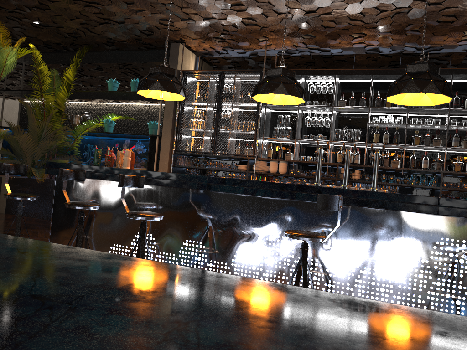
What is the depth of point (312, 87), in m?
6.89
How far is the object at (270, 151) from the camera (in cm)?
706.6
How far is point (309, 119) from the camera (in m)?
6.88
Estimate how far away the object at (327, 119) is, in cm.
666.5
